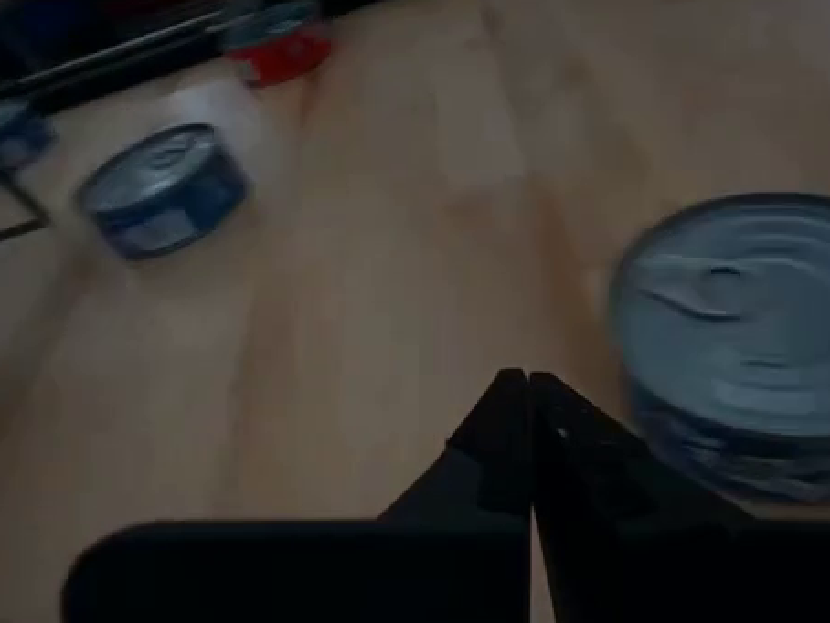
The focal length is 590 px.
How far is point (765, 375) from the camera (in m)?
0.141
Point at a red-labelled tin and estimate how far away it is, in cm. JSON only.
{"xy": [280, 41], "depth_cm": 44.8}
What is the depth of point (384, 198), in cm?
30.1
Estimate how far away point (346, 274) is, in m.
0.264
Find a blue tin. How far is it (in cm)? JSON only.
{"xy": [158, 196], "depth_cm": 30.3}
